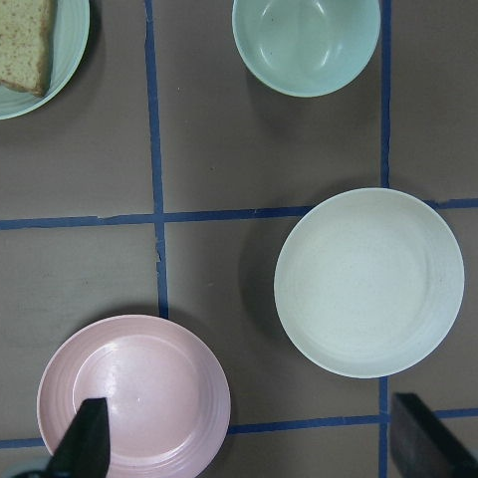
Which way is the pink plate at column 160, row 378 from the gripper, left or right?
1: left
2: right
1
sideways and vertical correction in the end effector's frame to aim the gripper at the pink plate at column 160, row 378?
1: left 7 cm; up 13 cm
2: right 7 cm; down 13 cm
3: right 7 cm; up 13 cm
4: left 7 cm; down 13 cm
4
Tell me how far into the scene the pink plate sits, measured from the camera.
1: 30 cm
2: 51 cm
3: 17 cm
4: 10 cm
2
